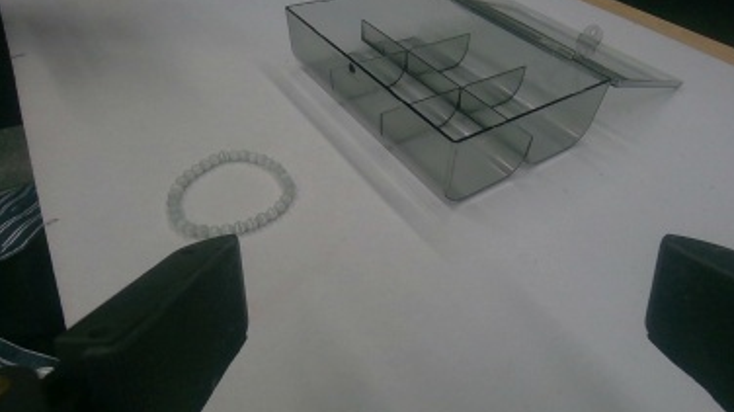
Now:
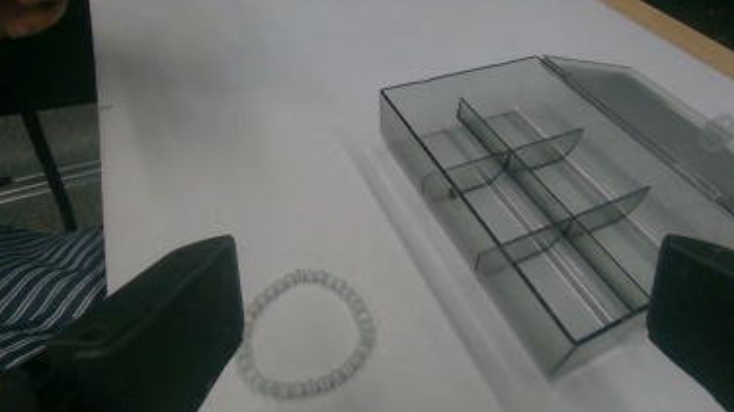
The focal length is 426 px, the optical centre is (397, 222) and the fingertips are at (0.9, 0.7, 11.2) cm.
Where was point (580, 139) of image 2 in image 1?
[469, 47]
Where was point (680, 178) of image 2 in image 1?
[544, 51]
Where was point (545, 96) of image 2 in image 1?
[436, 16]
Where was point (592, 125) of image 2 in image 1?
[478, 33]
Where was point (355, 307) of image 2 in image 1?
[276, 172]
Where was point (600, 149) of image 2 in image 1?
[488, 56]
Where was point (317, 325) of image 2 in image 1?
[243, 188]
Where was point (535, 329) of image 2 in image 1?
[439, 170]
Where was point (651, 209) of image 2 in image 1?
[528, 90]
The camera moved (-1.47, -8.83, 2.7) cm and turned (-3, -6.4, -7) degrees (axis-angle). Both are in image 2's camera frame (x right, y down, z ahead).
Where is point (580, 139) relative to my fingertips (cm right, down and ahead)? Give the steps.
Same point in image 1: (469, 47)
Lens distortion: small
Corrected for the turn = (469, 47) rotated by (3, 6.4, 7) degrees = (545, 29)
Disparity in y = 29 - 139 = -110 px
Pixels from centre = 29 - 222 = -193 px
Depth = (focal length * move down - pixels from centre * move ahead) / disparity = (426 * (-8.83) - (-193) * 2.7) / (-110) = (-3761.58 - (-521.1)) / (-110) = -3240.48 / (-110) = 29.5 cm
Right of the camera = (x - centre x) * depth / focal length = (580 - 397) * 29.5 / 426 = 12.7 cm
Down from the camera = (y - centre y) * depth / focal length = (139 - 222) * 29.5 / 426 = -5.7 cm
Offset = (right, down, depth) - fingertips = (12.7, -5.7, 29.5) - (0.9, 0.7, 11.2) = (11.8, -6.4, 18.3) cm
If I closed now, would that point be between the fingertips? no
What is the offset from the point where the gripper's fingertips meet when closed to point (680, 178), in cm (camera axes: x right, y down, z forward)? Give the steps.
Same point in image 1: (544, 51)
Lens distortion: small
Corrected for the turn = (544, 51) rotated by (3, 6.4, 7) degrees = (627, 39)
Disparity in y = 39 - 178 = -139 px
Pixels from centre = 39 - 222 = -183 px
Depth = (focal length * move down - pixels from centre * move ahead) / disparity = (426 * (-8.83) - (-183) * 2.7) / (-139) = (-3761.58 - (-494.1)) / (-139) = -3267.48 / (-139) = 23.5 cm
Right of the camera: about 15.8 cm
Down from the camera: about -2.4 cm
Offset = (right, down, depth) - fingertips = (15.8, -2.4, 23.5) - (0.9, 0.7, 11.2) = (14.9, -3.1, 12.3) cm
If I closed now, would that point be between the fingertips? no
